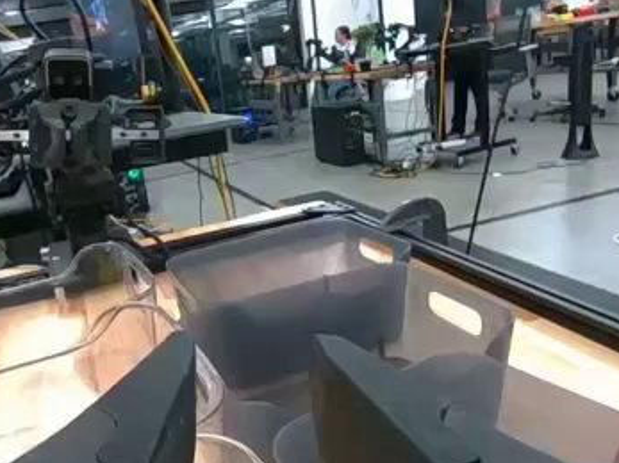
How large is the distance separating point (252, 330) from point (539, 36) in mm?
5187

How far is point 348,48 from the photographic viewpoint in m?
4.851

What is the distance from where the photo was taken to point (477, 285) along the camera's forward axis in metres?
0.625

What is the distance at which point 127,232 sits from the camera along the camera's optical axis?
2.514ft

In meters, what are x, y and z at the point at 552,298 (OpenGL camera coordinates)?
(0.210, -0.060, -0.552)

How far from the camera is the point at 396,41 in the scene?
15.131 feet

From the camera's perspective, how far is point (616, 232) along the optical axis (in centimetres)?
301.5

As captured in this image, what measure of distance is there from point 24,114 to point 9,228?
0.508 meters

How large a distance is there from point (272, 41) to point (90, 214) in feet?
15.644

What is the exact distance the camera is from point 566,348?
0.494 meters

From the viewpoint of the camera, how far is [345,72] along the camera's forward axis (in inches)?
179.86

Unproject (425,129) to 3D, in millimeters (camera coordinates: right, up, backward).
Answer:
(835, 762, -4566)

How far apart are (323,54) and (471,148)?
1421mm

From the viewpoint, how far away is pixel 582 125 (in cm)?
450.4

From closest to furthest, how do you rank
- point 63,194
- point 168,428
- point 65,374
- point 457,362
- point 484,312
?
point 168,428 → point 457,362 → point 484,312 → point 65,374 → point 63,194

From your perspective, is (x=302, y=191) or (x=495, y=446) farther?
(x=302, y=191)

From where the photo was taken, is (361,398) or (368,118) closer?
(361,398)

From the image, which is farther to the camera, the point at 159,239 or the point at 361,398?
the point at 159,239

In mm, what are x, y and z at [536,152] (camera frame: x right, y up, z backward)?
(1653, 586, -4694)

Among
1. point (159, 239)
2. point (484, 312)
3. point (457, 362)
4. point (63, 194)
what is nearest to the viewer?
point (457, 362)

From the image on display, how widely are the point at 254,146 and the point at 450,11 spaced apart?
2.094 metres

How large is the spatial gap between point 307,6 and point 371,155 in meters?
1.545

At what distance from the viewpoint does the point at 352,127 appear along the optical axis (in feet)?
15.260
